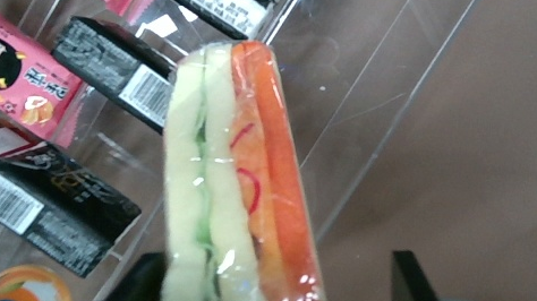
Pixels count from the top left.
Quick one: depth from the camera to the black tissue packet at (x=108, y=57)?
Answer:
20.7 cm.
